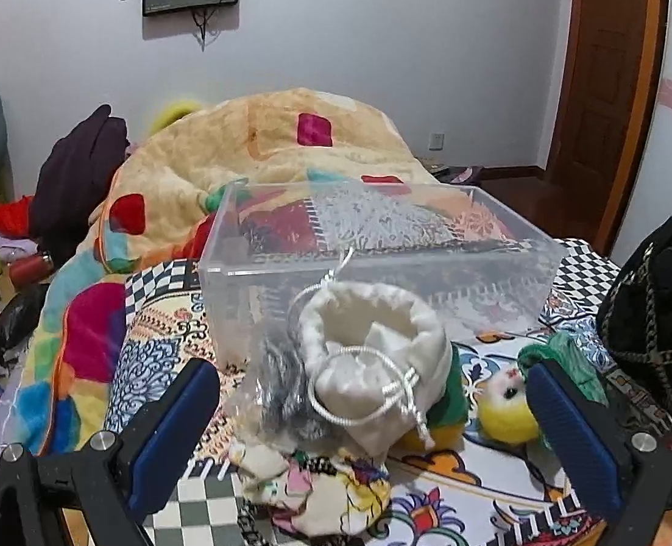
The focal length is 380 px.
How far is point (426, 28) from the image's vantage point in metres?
1.489

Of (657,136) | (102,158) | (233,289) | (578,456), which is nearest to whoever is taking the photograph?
(578,456)

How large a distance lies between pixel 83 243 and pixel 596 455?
0.787 m

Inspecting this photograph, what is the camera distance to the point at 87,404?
0.354 meters

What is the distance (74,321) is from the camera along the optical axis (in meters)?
0.433

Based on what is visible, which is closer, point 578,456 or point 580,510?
point 578,456

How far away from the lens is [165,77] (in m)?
1.301

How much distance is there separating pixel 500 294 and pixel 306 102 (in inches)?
29.72

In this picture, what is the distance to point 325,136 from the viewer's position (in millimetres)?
826

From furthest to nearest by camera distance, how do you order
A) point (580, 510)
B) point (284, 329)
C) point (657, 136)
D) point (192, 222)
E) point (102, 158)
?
1. point (657, 136)
2. point (102, 158)
3. point (192, 222)
4. point (284, 329)
5. point (580, 510)

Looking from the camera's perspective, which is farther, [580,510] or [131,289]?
[131,289]

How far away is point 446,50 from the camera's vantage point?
1.581 meters

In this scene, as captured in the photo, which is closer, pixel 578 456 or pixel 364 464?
pixel 578 456

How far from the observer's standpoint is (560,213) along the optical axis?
1.816m

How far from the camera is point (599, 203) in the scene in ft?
5.687

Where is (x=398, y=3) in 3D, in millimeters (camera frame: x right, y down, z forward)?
(256, -1238, 1382)

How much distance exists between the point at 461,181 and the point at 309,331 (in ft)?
4.954

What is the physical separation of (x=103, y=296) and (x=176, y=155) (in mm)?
415

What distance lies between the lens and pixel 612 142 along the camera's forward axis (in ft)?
5.038

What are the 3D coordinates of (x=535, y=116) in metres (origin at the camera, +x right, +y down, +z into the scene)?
(1.245, -0.989, 1.971)

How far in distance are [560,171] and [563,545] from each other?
2.406 metres

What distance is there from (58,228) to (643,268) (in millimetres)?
974

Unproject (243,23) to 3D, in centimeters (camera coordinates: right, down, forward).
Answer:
(-41.2, -102.2, 127.3)
